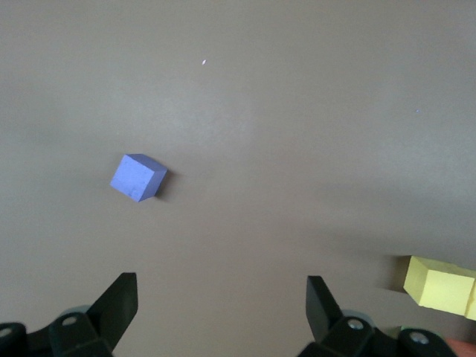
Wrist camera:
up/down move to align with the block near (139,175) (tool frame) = 4.5 cm up
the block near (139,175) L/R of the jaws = left
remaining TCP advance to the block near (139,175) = 31.6 cm
